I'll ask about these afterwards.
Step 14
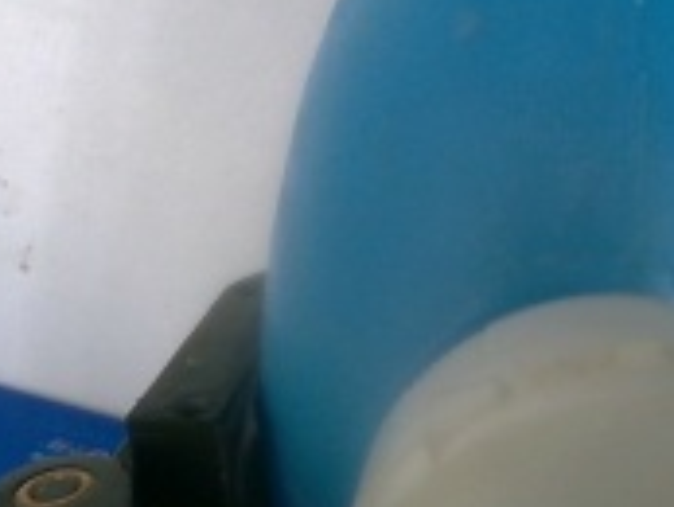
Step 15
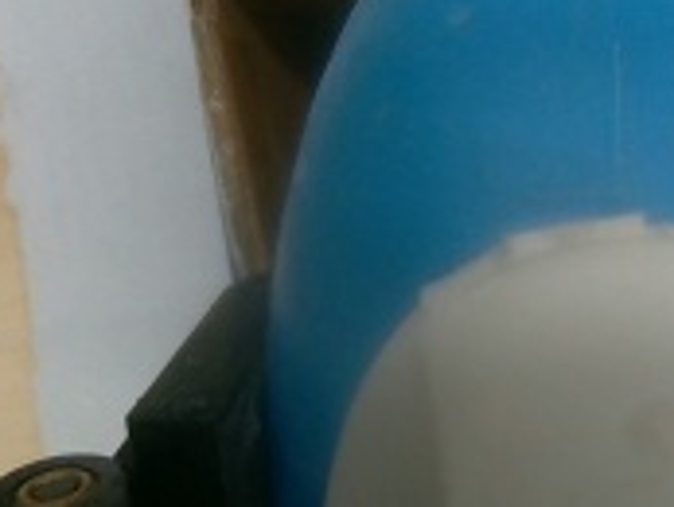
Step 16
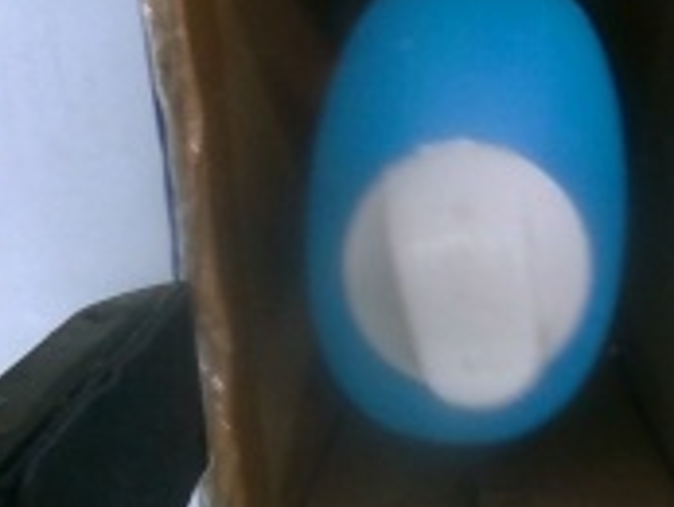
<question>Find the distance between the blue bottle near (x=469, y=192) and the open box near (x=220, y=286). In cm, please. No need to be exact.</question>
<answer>6</answer>
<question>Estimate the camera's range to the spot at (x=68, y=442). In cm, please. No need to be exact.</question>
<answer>7</answer>
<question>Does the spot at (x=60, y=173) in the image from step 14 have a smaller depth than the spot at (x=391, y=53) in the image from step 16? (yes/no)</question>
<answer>no</answer>
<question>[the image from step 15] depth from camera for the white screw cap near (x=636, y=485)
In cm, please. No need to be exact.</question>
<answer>5</answer>
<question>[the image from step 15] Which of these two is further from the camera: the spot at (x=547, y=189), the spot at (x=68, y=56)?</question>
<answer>spot at (x=68, y=56)</answer>
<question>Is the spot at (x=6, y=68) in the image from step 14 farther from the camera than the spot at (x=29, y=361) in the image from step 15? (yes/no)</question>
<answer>no</answer>
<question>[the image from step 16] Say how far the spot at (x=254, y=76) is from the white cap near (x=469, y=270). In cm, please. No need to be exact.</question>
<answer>10</answer>
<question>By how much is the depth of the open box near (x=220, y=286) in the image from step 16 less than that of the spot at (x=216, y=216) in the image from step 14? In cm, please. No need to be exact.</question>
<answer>16</answer>
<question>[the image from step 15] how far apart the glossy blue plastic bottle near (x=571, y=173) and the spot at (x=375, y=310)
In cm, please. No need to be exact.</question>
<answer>2</answer>
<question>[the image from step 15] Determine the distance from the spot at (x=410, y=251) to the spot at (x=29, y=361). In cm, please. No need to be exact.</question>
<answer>34</answer>
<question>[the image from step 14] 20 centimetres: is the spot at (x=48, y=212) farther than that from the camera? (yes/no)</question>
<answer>yes</answer>
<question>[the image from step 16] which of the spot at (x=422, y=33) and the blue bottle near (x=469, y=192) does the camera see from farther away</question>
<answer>spot at (x=422, y=33)</answer>
